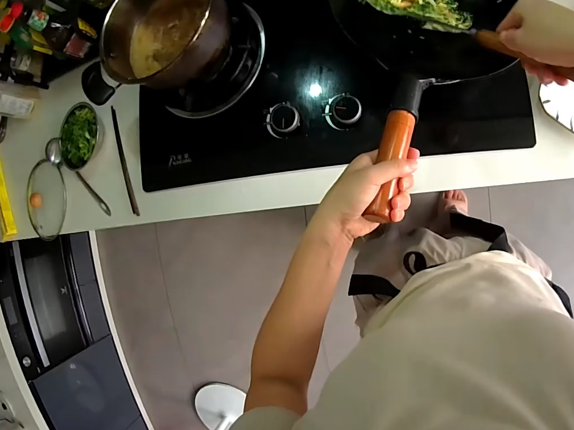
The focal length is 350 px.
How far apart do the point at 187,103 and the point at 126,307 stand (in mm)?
1488

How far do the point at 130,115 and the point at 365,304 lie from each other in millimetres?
594

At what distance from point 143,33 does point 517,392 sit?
69.2cm

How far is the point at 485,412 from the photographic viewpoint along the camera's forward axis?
0.494 ft

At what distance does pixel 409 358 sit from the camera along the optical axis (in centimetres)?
22.4

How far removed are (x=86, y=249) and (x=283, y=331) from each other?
1.605 meters

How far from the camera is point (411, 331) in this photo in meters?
0.260

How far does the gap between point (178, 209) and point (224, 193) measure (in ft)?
0.367

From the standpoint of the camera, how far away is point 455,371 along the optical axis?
7.49 inches

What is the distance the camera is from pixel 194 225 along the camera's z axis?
5.044 ft

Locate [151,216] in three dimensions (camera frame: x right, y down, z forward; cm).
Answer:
(-28.1, 0.3, 68.4)

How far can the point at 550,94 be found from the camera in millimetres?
464

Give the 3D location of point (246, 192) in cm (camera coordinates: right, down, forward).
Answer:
(-6.9, -3.8, 59.4)

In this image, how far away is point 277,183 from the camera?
0.581 meters

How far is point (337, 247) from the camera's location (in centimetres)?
37.0

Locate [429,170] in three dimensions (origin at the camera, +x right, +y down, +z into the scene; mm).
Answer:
(238, -75, 551)

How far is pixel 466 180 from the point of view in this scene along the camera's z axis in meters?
0.538
